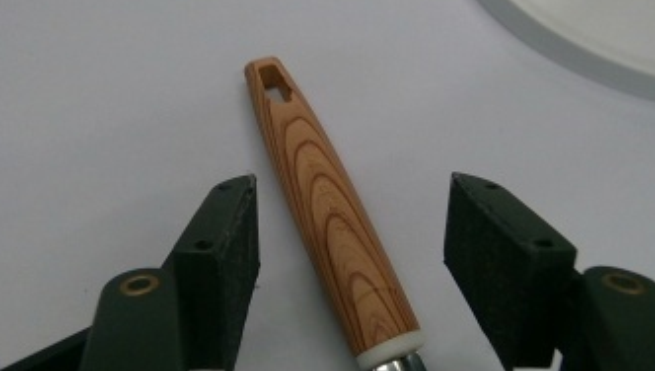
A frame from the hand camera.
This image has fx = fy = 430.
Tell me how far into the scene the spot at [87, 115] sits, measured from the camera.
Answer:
around 6.4 inches
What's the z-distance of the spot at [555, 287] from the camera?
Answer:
around 2.9 inches
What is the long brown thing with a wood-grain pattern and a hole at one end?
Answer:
A utensil's handle
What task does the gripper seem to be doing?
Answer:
Picking up a utensil
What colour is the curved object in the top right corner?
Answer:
White
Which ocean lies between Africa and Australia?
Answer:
The Indian Ocean lies between Africa and Australia.
